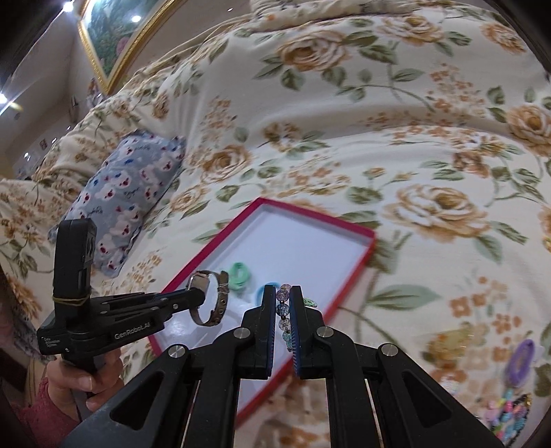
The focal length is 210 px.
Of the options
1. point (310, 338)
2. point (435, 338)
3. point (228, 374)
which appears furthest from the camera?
point (435, 338)

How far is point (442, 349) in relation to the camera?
135 mm

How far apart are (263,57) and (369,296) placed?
57.0 centimetres

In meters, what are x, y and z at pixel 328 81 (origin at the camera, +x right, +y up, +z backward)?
(0.113, 0.361, -0.388)

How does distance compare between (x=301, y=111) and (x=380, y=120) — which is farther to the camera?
(x=301, y=111)

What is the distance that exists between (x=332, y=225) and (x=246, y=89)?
45.0cm

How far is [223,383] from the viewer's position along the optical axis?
0.163ft

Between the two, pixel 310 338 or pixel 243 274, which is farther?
pixel 243 274

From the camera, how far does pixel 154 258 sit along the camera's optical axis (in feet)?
1.47

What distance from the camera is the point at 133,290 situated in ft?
1.32

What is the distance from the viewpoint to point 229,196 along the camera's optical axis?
19.49 inches

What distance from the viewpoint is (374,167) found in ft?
1.15

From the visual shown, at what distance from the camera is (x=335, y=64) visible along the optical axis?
14.06 inches

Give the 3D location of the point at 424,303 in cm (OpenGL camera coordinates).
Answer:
(15.0, -6.9, -17.6)

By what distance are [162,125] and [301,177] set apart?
67.6cm

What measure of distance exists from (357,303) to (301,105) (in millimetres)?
454

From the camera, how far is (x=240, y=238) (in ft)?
1.15
